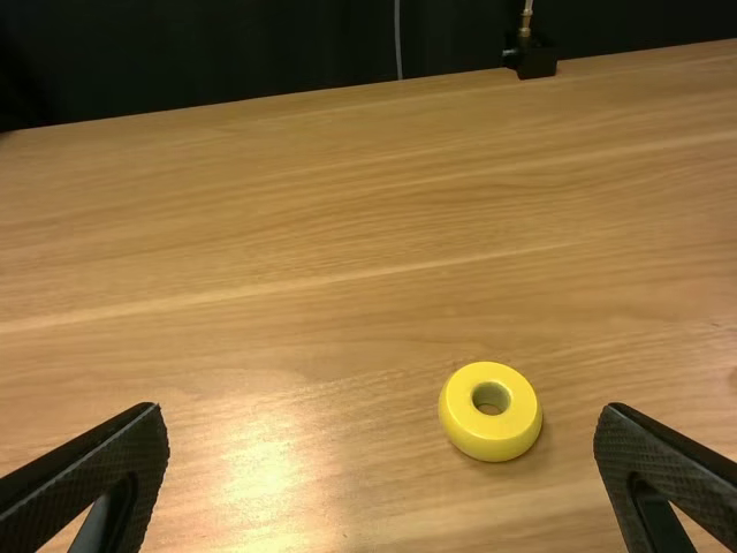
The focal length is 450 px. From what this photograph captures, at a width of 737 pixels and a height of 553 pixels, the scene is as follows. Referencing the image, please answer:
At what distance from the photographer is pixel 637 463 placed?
6.8 centimetres

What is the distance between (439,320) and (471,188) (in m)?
0.15

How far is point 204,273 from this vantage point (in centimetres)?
32.6

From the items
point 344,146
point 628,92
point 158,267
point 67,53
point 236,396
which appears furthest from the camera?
point 67,53

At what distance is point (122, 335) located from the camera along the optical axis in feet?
0.94

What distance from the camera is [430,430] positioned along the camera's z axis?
0.22m

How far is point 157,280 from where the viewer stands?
325mm

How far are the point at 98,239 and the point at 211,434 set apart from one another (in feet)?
0.75

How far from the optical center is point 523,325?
0.879 ft

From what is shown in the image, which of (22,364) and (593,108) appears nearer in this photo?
(22,364)

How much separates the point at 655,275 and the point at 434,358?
15.9cm

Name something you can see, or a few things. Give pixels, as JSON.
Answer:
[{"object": "satiny yellow ring", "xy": [491, 436]}]

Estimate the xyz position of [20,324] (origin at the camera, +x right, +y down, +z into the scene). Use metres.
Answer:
(-0.239, 0.034, 0.302)

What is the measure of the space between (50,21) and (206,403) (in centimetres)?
52.6

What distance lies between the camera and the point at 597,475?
201 mm

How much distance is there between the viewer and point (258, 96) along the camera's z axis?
1.928ft

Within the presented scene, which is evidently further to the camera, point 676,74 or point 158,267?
point 676,74

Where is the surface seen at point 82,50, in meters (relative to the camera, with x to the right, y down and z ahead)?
(-0.346, -0.268, 0.532)
